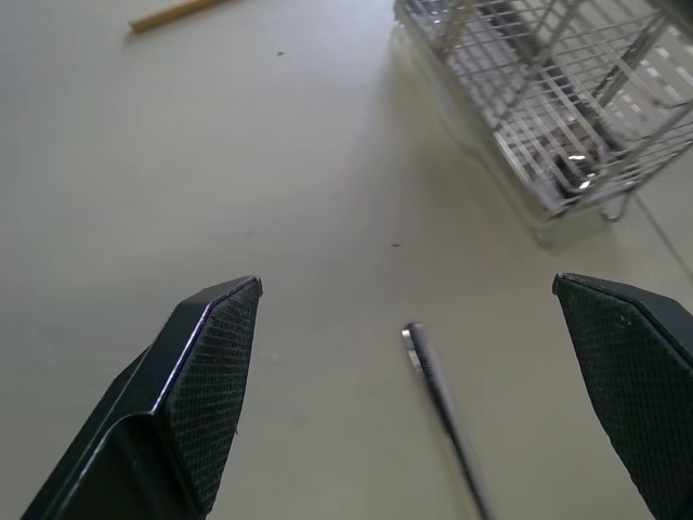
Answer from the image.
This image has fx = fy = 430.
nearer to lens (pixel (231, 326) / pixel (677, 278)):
Pixel (231, 326)
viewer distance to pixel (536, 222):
27 centimetres
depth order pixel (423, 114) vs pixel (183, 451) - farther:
Pixel (423, 114)
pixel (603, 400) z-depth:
8 centimetres
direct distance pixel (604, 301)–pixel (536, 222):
20 centimetres
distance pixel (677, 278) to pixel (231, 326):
31 centimetres
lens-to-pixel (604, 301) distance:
8 centimetres
